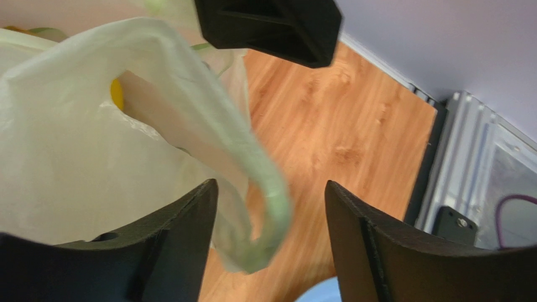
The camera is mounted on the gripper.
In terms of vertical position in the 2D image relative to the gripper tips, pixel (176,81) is further up.
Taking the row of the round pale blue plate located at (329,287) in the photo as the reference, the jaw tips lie above it.
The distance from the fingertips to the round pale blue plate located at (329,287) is 215 mm.
